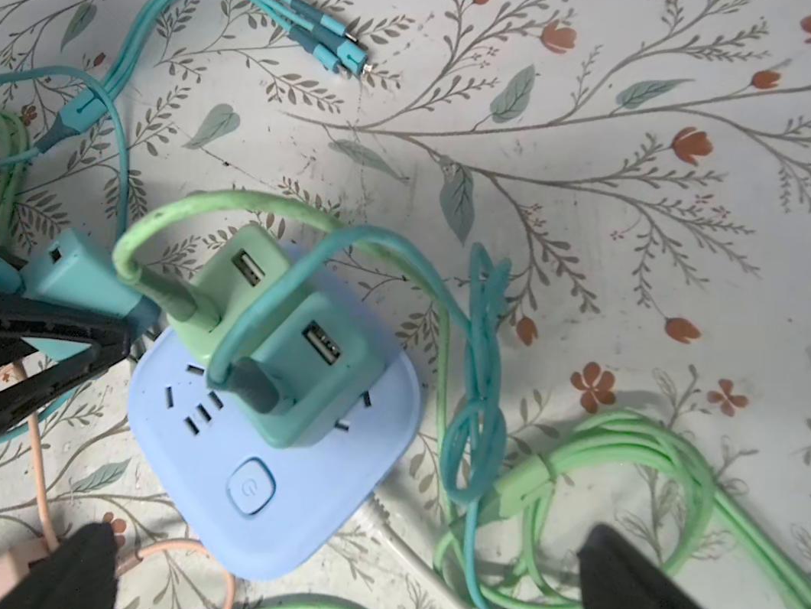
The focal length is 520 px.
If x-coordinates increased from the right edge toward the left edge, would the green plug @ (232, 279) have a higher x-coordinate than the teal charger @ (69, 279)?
No
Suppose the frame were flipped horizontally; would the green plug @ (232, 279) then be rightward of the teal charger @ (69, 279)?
No
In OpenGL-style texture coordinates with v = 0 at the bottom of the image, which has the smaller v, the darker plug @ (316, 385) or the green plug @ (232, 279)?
The darker plug
